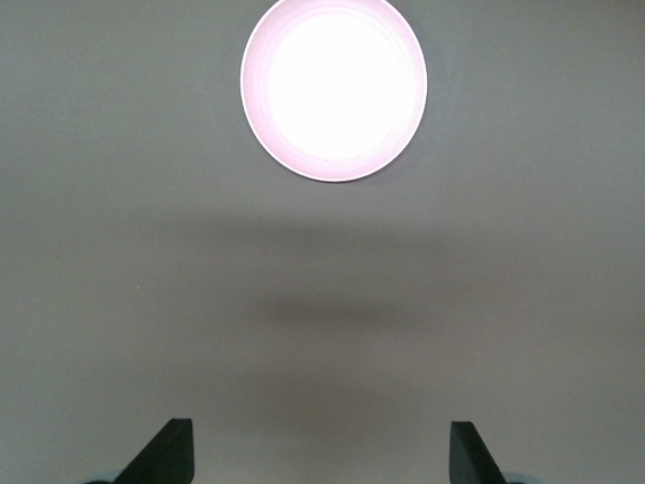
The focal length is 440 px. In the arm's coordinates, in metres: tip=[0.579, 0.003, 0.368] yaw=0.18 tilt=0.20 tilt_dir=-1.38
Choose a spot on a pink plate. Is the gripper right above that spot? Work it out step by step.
Pink plate: at (334, 85)
Going straight down, the gripper lands at: (340, 230)
Error right in the picture ≈ -0.002 m
Error up in the picture ≈ 0.161 m
Picture right, in the arm's axes = (cos(yaw), sin(yaw)) = (cos(0.18), sin(0.18)) = (0.984, 0.179)
Picture up, in the arm's axes = (-sin(yaw), cos(yaw)) = (-0.179, 0.984)
Move = error right × picture right + error up × picture up = -0.002 × (0.984, 0.179) + 0.161 × (-0.179, 0.984) = (-0.031, 0.158) m
Goal = tip + move = (0.579, 0.003) + (-0.031, 0.158) = (0.548, 0.161) m
Length of the move = √((-0.031)² + 0.158²) = 0.161 m
Lined up (within 0.02 m)? 0.161 ≥ 0.02, so no
